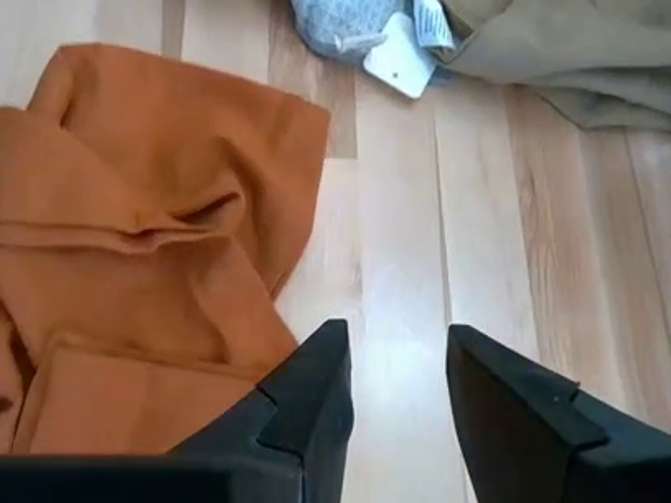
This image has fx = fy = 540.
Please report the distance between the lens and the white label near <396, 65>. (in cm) Approx. 28.9 centimetres
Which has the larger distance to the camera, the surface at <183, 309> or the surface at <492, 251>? The surface at <492, 251>
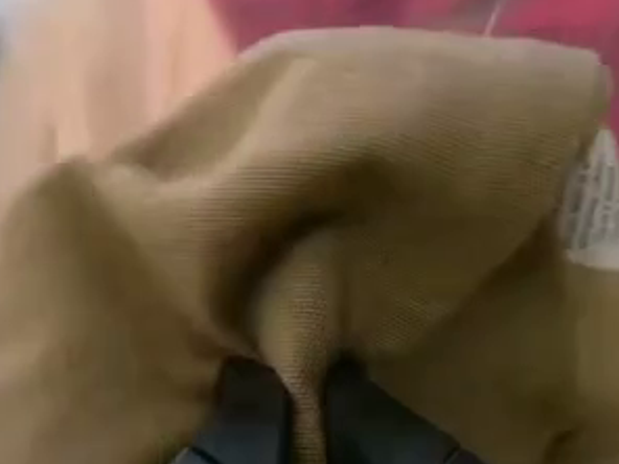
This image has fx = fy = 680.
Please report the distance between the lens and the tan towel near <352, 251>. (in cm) Approx. 10.6 centimetres
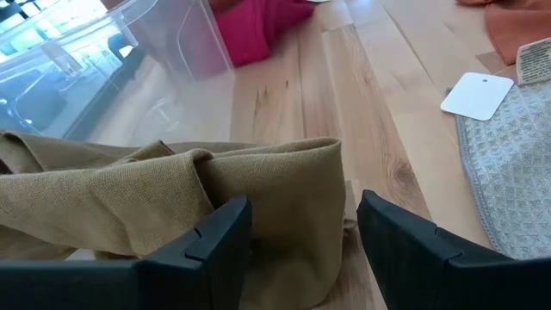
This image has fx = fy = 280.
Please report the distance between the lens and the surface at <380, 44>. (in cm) Approx. 30.0 centimetres
